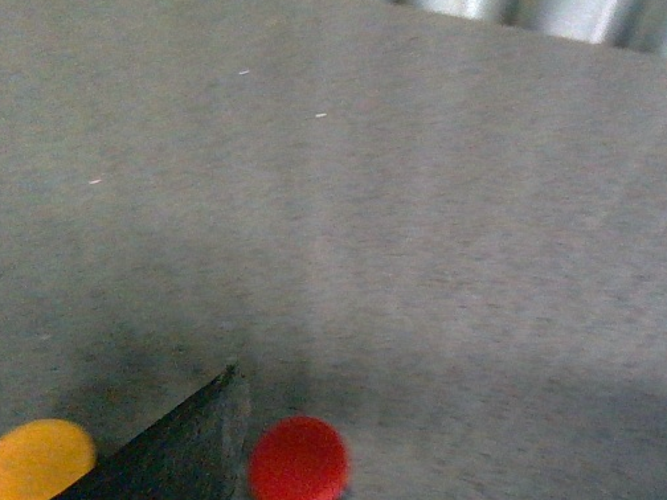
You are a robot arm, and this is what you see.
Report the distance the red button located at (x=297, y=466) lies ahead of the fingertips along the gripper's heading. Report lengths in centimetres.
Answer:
5.6 cm
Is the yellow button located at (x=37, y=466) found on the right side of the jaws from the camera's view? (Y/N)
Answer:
N
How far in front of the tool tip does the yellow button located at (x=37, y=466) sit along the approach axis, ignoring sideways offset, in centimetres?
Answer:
5.0 cm
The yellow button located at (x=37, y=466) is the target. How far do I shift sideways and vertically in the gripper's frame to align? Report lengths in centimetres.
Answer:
14.2 cm left, 8.2 cm down
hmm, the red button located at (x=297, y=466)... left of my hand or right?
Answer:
Left
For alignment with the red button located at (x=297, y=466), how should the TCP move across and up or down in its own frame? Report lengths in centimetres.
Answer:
5.1 cm left, 8.9 cm down
